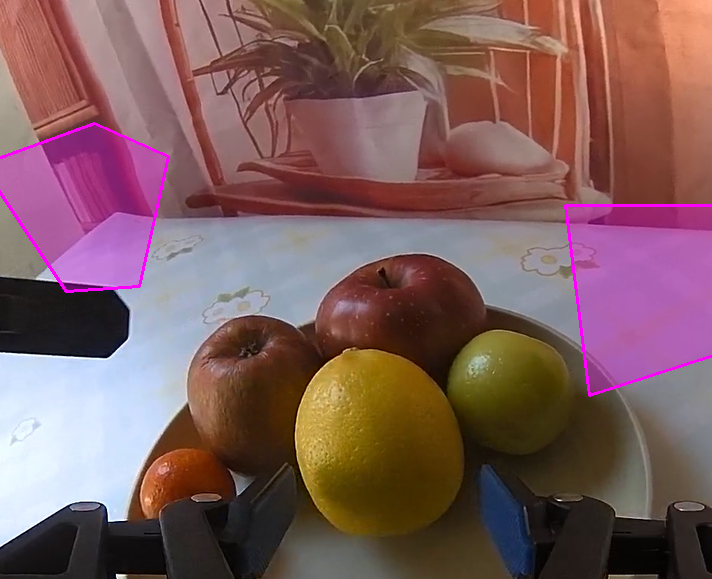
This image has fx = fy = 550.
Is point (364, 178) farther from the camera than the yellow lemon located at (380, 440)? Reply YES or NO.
YES.
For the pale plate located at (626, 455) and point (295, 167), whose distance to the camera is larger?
point (295, 167)
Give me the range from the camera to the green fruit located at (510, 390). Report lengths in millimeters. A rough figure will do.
179
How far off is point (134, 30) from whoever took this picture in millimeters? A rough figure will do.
513
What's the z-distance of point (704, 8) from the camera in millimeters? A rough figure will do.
298
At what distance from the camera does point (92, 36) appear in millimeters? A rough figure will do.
536
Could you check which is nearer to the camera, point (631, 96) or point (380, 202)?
point (631, 96)
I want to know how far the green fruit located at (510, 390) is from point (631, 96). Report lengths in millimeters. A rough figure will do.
301
